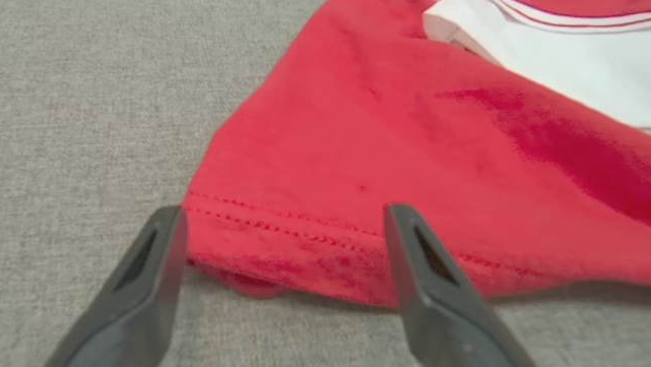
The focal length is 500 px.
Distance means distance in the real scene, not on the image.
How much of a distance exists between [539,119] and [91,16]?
186 mm

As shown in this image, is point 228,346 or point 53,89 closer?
point 228,346

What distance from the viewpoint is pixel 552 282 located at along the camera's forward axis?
5.14 inches

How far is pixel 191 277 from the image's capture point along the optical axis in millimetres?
125

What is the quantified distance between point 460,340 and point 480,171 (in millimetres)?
98

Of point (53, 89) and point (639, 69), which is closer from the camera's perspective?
point (53, 89)

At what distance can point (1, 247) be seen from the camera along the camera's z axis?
12.2 centimetres

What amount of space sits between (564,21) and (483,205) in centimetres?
13.9

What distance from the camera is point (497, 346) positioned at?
72 mm

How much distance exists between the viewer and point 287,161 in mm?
144

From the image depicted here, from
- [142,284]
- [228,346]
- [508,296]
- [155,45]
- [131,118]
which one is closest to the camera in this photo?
[142,284]

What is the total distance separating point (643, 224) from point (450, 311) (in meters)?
0.113

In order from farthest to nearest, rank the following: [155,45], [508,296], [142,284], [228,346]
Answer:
[155,45] → [508,296] → [228,346] → [142,284]

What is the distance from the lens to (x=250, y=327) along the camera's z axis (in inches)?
4.68

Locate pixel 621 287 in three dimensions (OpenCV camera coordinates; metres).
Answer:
(0.086, 0.030, 0.147)

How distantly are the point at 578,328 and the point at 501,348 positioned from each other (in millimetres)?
77

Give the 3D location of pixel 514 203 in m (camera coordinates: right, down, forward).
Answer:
(0.057, 0.006, 0.153)

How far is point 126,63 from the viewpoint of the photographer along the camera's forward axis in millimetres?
186

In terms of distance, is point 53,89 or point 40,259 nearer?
point 40,259

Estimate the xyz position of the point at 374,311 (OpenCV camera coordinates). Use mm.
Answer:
(12, 33, 127)

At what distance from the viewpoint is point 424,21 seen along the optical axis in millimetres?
212

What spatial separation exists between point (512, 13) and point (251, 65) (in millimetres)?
127

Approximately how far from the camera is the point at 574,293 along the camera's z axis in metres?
0.143
